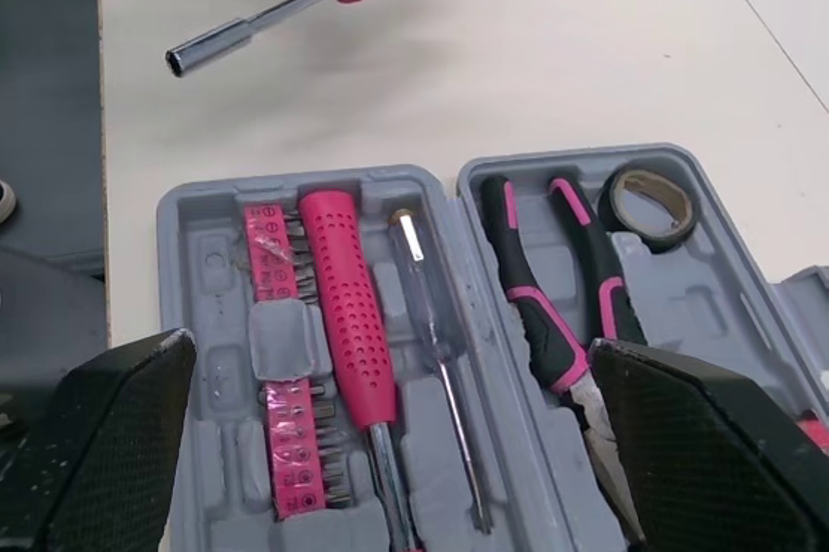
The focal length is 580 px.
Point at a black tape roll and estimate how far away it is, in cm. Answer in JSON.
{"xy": [638, 181], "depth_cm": 27.3}
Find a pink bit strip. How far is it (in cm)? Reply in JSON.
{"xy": [290, 418], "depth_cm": 20.6}
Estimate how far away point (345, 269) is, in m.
0.235
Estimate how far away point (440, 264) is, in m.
0.238
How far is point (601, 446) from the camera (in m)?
0.212
